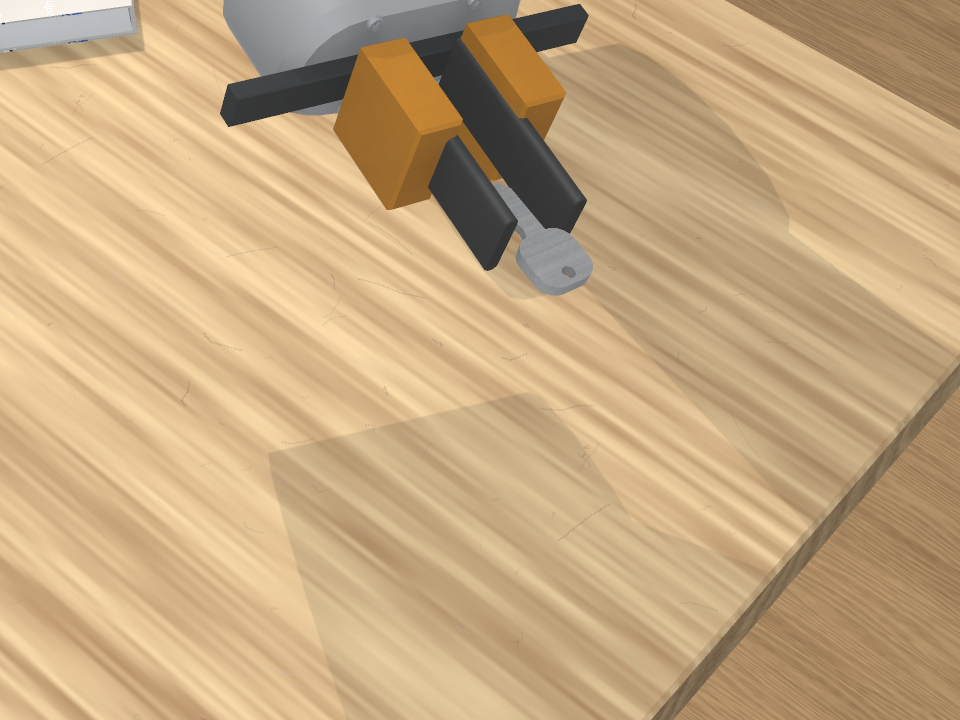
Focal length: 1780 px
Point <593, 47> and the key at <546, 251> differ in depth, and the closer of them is the key at <546, 251>.
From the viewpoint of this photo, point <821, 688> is 1514 mm away.
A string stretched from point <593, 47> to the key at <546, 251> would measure 299 mm.
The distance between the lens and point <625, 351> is 664 mm.
